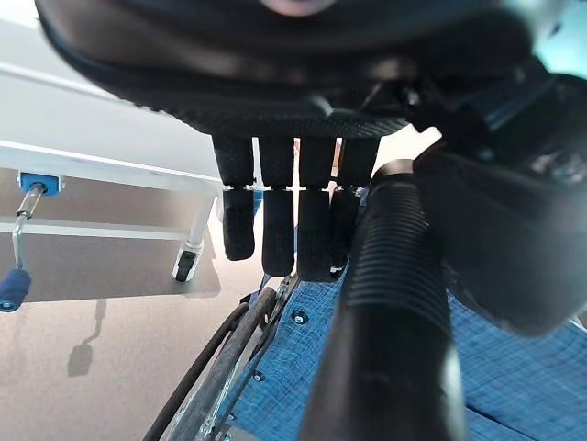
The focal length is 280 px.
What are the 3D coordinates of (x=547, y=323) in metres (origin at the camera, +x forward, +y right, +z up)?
(0.061, 0.052, -0.020)

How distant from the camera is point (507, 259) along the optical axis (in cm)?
6.1

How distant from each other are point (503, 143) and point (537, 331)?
0.043 meters

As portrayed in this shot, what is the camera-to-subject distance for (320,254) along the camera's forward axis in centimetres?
11.8

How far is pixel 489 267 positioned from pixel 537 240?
0.040ft

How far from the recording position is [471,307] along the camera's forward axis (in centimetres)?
7.5

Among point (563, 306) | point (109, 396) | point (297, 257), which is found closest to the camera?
point (563, 306)

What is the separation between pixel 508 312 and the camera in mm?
66

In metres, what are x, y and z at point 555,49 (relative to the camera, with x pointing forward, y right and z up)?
(0.046, 0.041, 0.030)

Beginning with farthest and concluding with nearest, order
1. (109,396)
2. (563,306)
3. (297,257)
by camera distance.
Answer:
(109,396) → (297,257) → (563,306)

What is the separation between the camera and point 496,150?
5.4 cm

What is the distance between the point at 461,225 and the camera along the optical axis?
65 mm

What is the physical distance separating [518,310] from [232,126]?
0.084m

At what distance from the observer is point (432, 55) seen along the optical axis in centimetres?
5.0

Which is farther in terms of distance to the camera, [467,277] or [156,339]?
[156,339]

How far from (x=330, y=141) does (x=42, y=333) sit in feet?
2.309

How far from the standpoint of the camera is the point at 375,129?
0.245ft

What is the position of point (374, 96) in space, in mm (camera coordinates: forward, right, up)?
(60, 15, 29)

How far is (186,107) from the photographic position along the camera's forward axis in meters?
0.064

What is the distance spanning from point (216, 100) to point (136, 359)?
668mm

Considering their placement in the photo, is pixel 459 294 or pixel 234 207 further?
pixel 234 207

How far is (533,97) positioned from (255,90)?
52mm

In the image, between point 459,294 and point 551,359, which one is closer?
point 459,294
